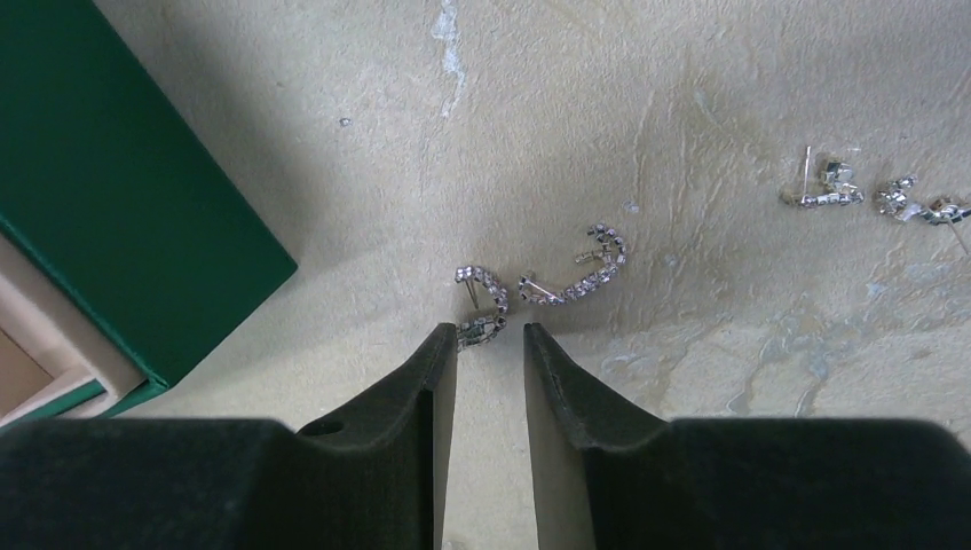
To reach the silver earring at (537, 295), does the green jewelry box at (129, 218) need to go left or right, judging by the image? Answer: right
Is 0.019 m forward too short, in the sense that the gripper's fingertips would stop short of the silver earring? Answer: no
